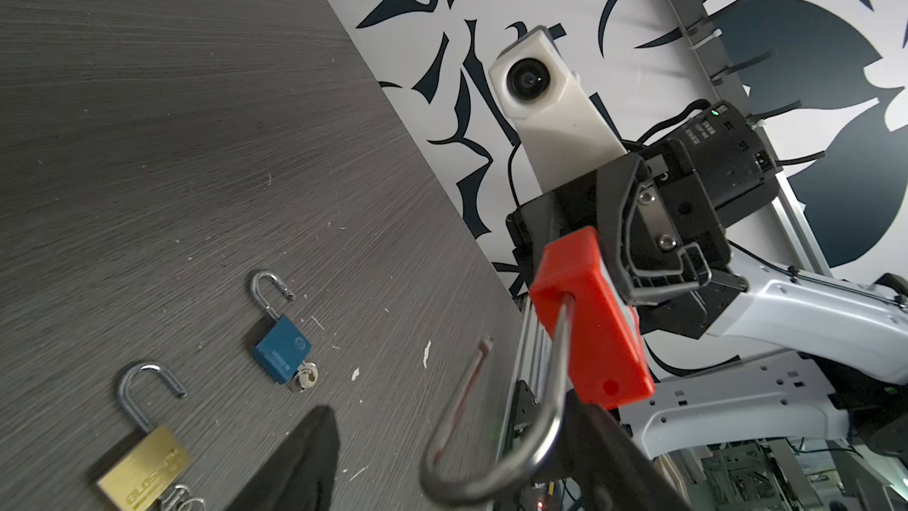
Putting the brass padlock seen at (135, 482) into the spot the blue padlock seen at (282, 350) currently occupies means moving it which way in the image, right or left?
A) right
B) left
Answer: A)
One person says the brass padlock seen at (135, 482) is left of the blue padlock seen at (282, 350) in the camera view; another says right. Which word did the mistaken person use: right or left?
A) left
B) right
Answer: B)
When painting this scene from back to front, would the blue padlock seen at (282, 350) be painted after the brass padlock seen at (135, 482)?
A) yes
B) no
Answer: B)
If the blue padlock seen at (282, 350) and the brass padlock seen at (135, 482) swapped places, would the blue padlock seen at (282, 350) look smaller to the camera afterward?
A) yes
B) no
Answer: B)
